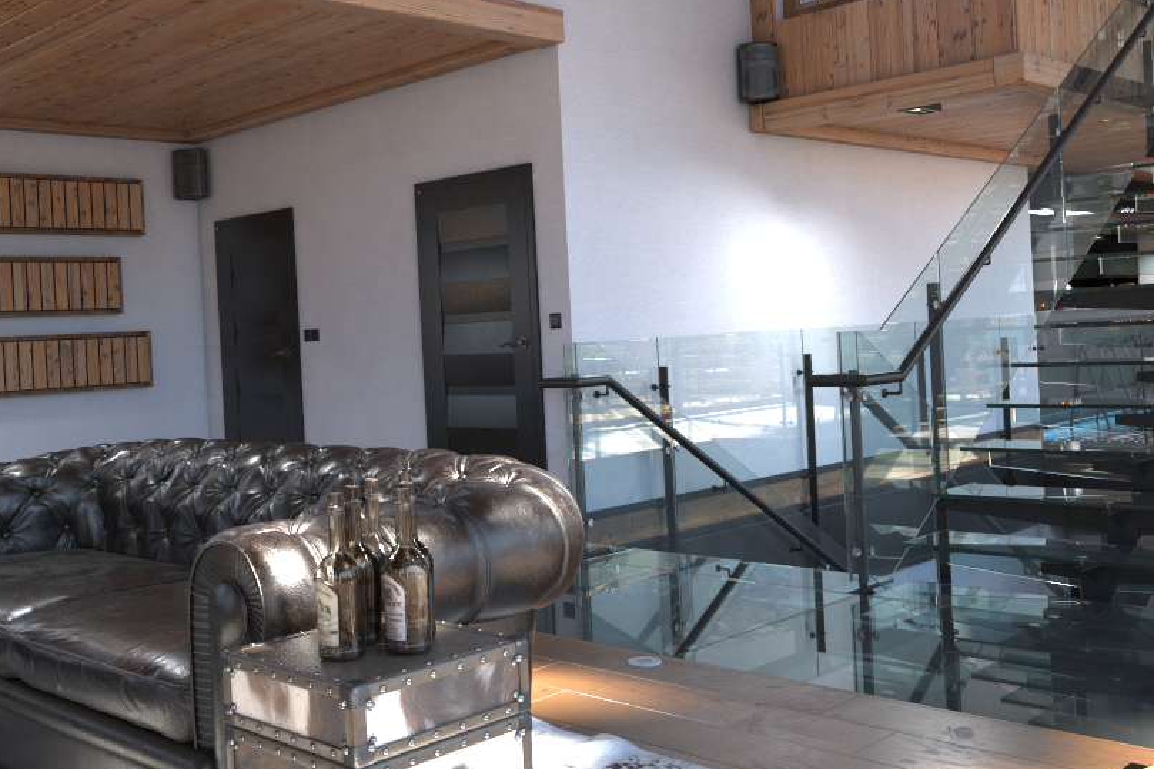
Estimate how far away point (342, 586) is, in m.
2.16
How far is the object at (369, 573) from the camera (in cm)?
230.2
